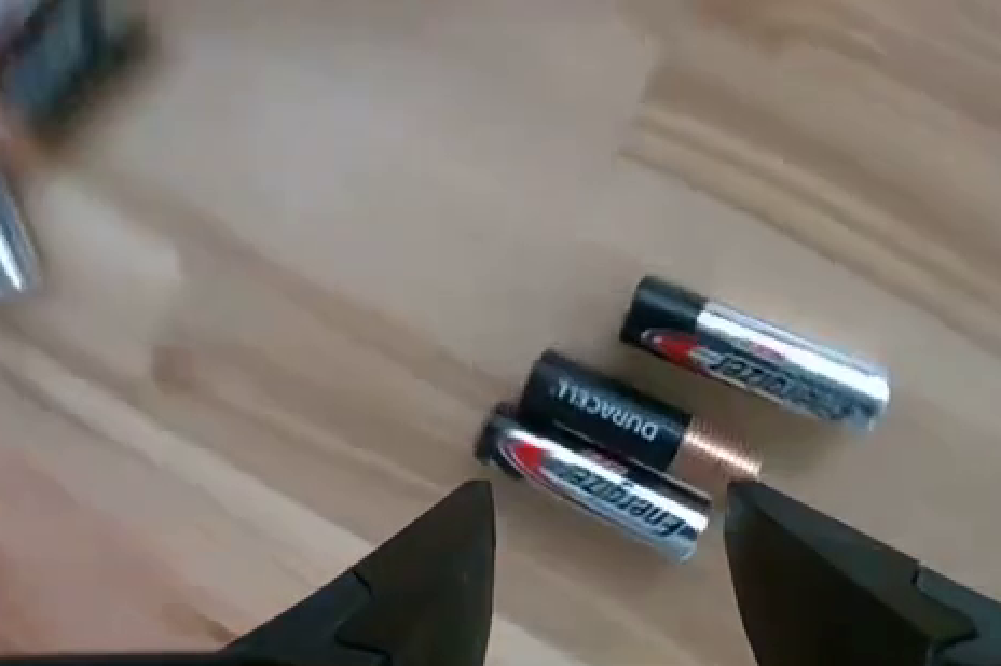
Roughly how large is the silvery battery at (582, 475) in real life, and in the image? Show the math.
True size ≈ 4.8 cm
Edges: (485, 427), (700, 534)
Size in pixels = √((700 − 485)² + (534 − 427)²) = 240 px
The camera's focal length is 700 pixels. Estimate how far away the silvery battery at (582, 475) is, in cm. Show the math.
Distance = focal length × true size ÷ size in pixels = 700 × 4.8 ÷ 240 = 14.0 cm
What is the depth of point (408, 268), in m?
0.156
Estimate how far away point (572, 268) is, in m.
0.147
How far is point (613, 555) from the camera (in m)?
0.157
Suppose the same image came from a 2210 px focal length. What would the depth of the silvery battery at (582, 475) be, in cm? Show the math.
Distance = focal length × true size ÷ size in pixels = 2210 × 4.8 ÷ 240 = 44.2 cm
